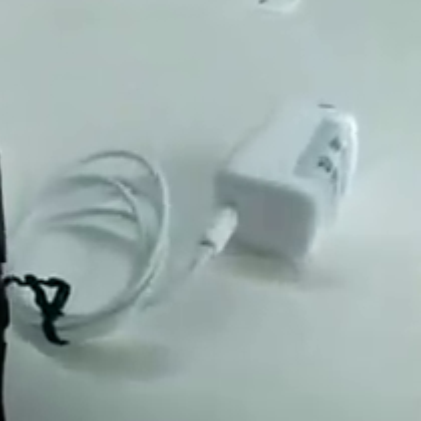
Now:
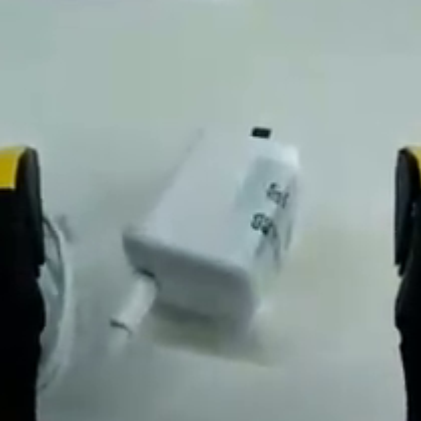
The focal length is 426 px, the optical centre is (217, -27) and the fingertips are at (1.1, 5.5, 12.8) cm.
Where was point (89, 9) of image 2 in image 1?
[167, 15]
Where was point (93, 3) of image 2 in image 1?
[170, 10]
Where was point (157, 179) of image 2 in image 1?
[234, 148]
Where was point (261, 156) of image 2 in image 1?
[326, 119]
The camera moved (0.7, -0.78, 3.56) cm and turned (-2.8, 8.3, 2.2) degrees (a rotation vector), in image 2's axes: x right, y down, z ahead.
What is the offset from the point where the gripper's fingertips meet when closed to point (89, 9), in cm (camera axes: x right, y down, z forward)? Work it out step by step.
Match in image 1: (167, 15)
Lens distortion: too large to triangulate
Depth by eye ≈ 33.9 cm
Right of the camera ≈ -10.6 cm
Down from the camera ≈ 2.9 cm
From the fingertips = (right, down, depth) − fingertips = (-10.6, 2.9, 33.9) − (1.1, 5.5, 12.8) = (-11.7, -2.6, 21.1) cm
Between the fingers? no
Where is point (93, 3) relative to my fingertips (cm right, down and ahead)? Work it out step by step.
Match in image 1: (170, 10)
Lens distortion: too large to triangulate
Depth by eye ≈ 35.4 cm
Right of the camera ≈ -10.7 cm
Down from the camera ≈ 2.5 cm
From the fingertips = (right, down, depth) − fingertips = (-10.7, 2.5, 35.4) − (1.1, 5.5, 12.8) = (-11.8, -3.0, 22.6) cm
Between the fingers? no
